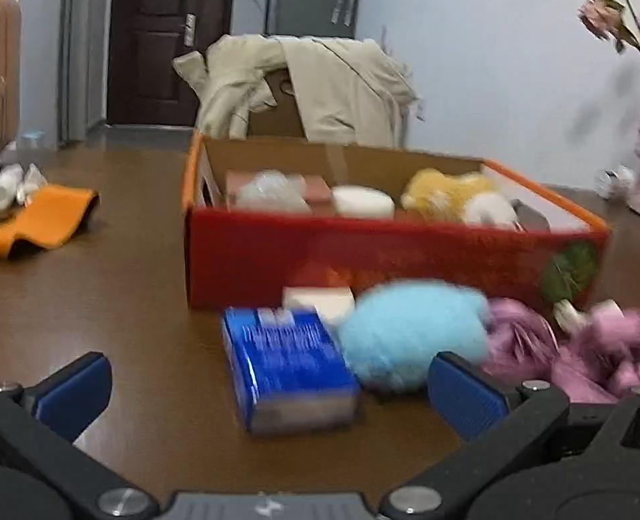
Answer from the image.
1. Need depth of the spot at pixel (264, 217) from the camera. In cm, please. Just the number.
29.4
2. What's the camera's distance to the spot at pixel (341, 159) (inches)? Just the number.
20.5
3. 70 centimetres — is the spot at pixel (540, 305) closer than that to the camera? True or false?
True
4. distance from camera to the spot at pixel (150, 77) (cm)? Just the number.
432.0
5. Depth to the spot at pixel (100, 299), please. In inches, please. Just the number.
12.0
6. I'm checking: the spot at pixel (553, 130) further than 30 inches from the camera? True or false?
True
